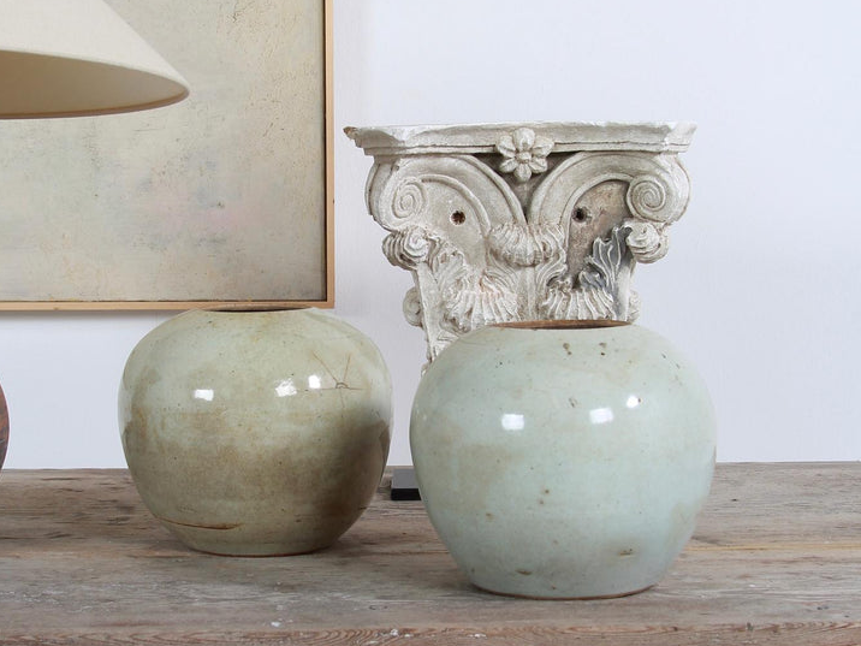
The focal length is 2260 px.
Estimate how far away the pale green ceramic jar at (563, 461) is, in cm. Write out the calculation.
Edge pixels: (409, 447), (717, 447)
Actual size ≈ 21.9 cm
Apparent size = 717 - 409 = 308 px
Distance from the camera = focal length × actual size / apparent size = 2260 × 21.9 / 308 = 160.7 cm
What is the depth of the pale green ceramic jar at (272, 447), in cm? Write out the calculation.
Edge pixels: (118, 428), (392, 428)
Actual size ≈ 21.0 cm
Apparent size = 392 - 118 = 274 px
Distance from the camera = focal length × actual size / apparent size = 2260 × 21.0 / 274 = 173.2 cm
